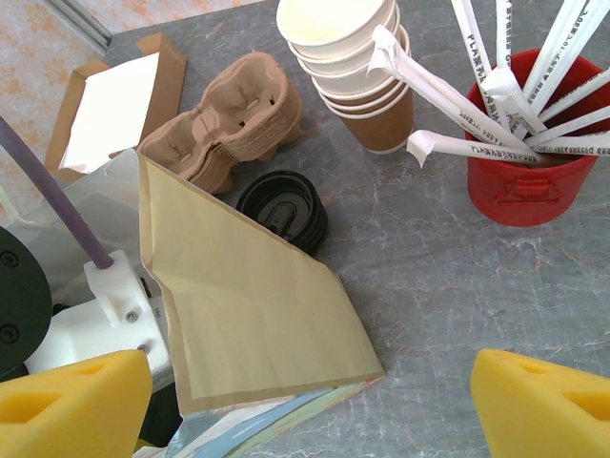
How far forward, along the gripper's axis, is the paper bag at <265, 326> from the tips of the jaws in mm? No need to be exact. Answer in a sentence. The gripper's remaining advance to be level with the paper bag at <265, 326> is 74 millimetres.
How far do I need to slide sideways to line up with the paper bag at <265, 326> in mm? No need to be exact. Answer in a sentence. The side-to-side move that centers the gripper on the paper bag at <265, 326> is 22 millimetres left.
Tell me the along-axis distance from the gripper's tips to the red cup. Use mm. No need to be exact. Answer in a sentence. The axial distance from the jaws to the red cup is 186 millimetres.
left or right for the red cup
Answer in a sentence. Aligning the TCP with the red cup requires a shift to the right.
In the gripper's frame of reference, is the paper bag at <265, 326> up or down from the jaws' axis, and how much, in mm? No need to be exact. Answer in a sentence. The up/down offset of the paper bag at <265, 326> from the tool axis, in the gripper's own frame, is 52 millimetres down.
